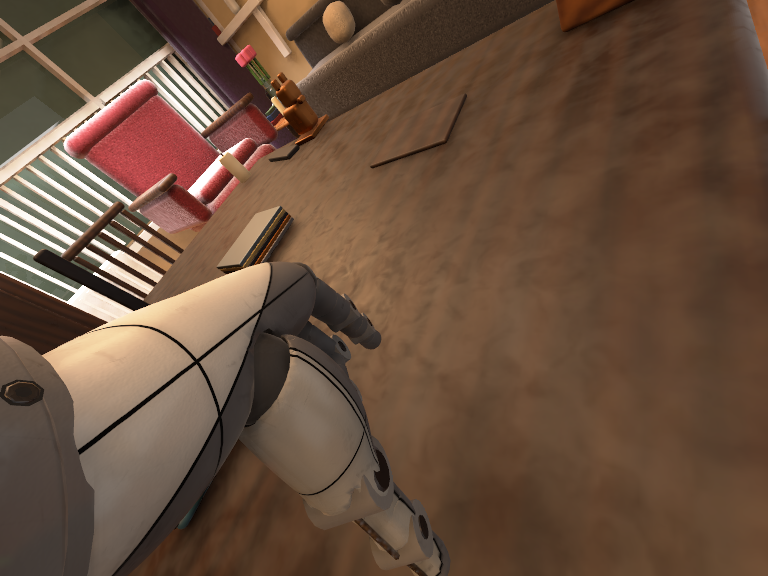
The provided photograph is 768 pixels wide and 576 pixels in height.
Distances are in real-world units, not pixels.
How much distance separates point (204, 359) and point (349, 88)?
308.9 cm

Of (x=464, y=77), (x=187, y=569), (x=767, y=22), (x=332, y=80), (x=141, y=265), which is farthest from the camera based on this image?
(x=141, y=265)

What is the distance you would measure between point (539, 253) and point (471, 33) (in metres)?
2.394

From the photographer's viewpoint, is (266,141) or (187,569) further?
(266,141)

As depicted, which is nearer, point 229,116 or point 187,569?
point 187,569

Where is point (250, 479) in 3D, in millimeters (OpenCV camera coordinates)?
(-133, 190, 317)

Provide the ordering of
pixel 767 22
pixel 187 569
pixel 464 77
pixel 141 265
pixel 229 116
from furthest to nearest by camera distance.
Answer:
pixel 141 265, pixel 229 116, pixel 767 22, pixel 464 77, pixel 187 569

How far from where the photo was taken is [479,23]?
196.8 centimetres

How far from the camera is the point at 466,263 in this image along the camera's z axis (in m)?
0.324

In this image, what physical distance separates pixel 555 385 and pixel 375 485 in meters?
0.167

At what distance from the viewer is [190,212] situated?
241.1cm

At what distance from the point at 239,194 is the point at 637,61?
1070 mm

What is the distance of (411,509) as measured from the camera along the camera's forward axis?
0.116 m

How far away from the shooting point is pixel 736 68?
0.281 meters

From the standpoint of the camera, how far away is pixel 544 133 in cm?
37.5

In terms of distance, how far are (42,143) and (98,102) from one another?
2.175 ft

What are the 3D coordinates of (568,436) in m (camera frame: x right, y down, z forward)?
(0.113, 0.091, 0.195)

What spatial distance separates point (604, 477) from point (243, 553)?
0.288m

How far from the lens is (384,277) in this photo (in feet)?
1.263

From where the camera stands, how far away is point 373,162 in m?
0.586

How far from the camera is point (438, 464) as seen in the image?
227mm

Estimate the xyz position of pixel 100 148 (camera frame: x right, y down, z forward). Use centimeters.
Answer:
(-231.0, -113.7, 259.8)

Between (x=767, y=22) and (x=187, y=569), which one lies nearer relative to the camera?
(x=187, y=569)
